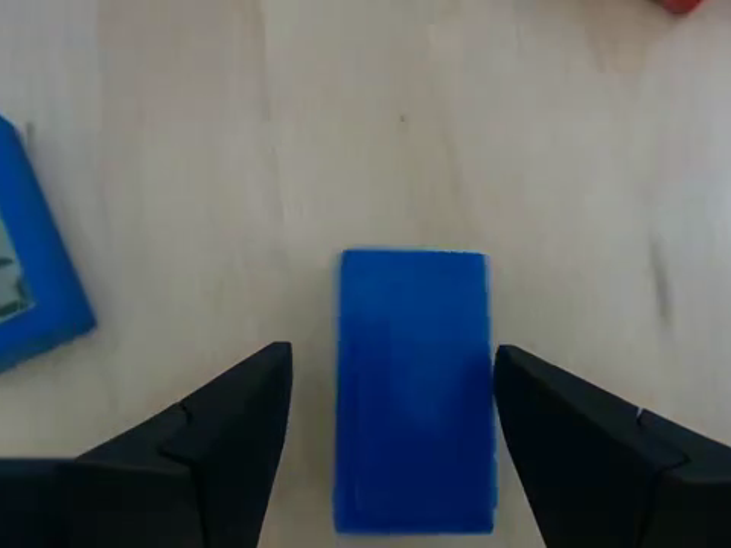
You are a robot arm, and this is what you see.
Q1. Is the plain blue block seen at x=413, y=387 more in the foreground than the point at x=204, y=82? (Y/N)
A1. Y.

